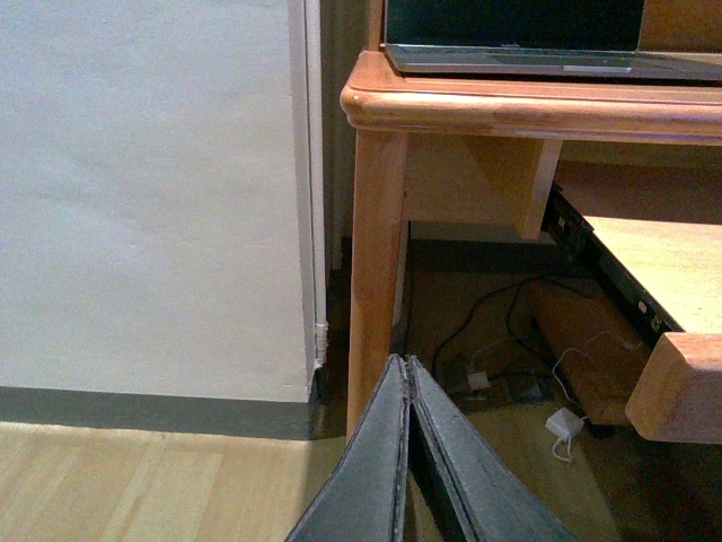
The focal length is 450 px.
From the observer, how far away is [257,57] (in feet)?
1.889

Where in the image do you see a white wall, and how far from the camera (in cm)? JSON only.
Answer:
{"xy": [147, 191], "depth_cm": 67.8}

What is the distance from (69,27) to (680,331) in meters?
0.712

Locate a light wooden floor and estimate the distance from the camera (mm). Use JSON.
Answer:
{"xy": [135, 484], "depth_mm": 882}

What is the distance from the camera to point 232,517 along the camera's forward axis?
0.828m

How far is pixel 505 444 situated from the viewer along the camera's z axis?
98.0cm

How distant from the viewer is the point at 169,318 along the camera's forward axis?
0.808m

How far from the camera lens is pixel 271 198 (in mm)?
681

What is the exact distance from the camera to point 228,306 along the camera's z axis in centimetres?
79.1

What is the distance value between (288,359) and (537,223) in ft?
1.979

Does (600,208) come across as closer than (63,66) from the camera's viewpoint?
Yes

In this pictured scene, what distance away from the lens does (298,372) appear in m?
0.871

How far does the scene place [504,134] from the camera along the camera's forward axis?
0.306 meters

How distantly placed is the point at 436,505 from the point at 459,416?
15 mm

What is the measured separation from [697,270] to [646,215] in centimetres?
7.9

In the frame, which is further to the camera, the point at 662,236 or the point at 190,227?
the point at 190,227

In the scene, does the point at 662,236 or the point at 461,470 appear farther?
the point at 662,236

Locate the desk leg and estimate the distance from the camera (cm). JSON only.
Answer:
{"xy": [377, 259], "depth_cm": 37.8}

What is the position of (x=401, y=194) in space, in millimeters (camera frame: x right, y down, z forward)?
(32, -64, 351)

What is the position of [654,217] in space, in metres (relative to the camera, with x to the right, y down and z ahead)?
(0.216, -0.044, 0.327)
